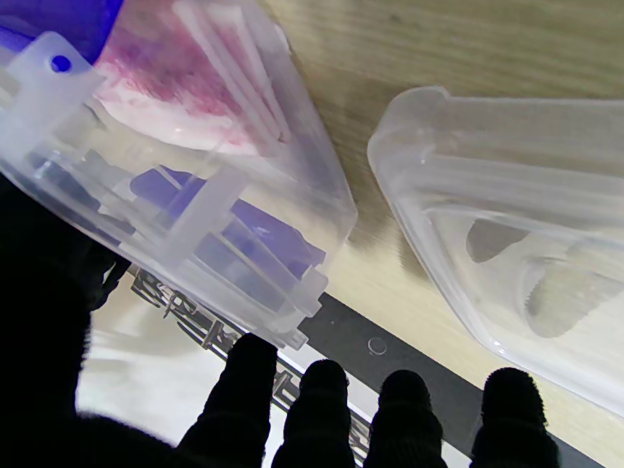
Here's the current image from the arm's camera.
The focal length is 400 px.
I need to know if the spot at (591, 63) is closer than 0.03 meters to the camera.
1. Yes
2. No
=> 2.
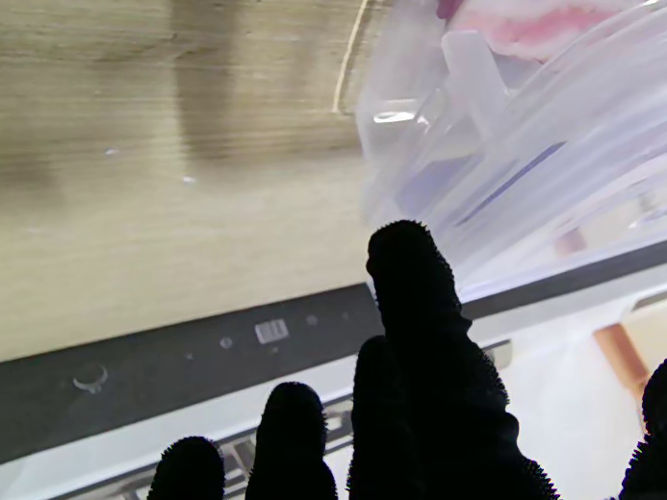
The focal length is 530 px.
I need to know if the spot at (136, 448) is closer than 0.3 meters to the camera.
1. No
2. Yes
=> 1.
